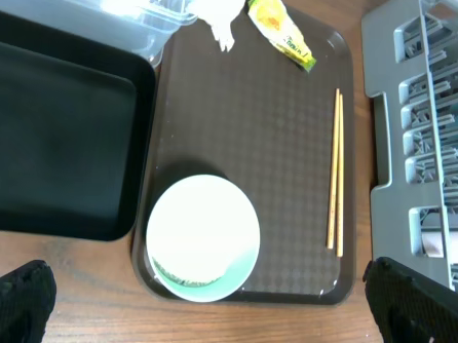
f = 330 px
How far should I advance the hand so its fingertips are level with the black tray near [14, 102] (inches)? 9.2 inches.
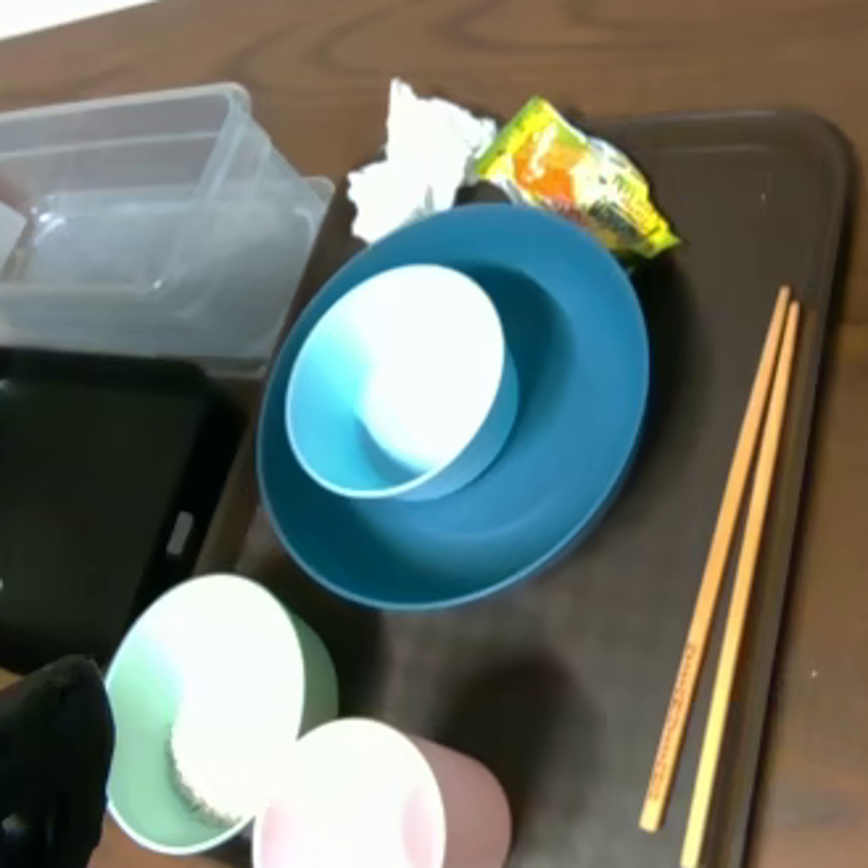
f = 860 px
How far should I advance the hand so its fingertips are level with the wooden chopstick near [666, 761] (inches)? 6.9 inches.
